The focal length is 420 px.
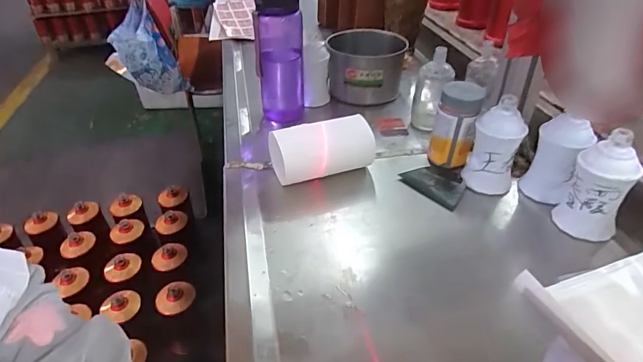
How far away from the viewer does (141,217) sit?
117.6cm

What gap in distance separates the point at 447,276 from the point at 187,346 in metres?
0.71

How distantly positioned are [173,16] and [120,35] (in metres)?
0.44

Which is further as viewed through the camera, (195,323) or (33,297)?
(195,323)

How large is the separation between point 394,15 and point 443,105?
412 millimetres

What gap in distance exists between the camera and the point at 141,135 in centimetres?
202.2

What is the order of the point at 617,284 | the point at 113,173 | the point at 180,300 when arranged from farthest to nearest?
the point at 113,173 > the point at 180,300 > the point at 617,284

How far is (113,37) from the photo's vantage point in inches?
45.77

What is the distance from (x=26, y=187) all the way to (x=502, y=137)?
6.530ft

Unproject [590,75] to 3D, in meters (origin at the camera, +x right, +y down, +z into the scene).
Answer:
(0.320, -0.127, 0.528)

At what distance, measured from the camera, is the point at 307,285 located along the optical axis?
0.42 metres

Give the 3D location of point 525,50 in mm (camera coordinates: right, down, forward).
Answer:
(245, -159, 527)

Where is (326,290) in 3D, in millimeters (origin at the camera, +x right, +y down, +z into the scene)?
(4, 108, 420)

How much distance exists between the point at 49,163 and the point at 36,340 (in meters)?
1.84

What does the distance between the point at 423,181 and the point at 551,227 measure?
0.492 feet

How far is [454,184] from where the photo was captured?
1.770ft

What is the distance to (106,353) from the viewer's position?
27.3 centimetres

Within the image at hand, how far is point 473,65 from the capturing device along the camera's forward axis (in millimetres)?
648

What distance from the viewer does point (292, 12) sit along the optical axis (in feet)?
1.94

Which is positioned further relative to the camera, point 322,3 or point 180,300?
point 322,3

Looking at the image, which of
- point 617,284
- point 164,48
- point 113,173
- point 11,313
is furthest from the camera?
point 113,173

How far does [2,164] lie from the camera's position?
1802 mm

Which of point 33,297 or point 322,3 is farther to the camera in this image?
point 322,3
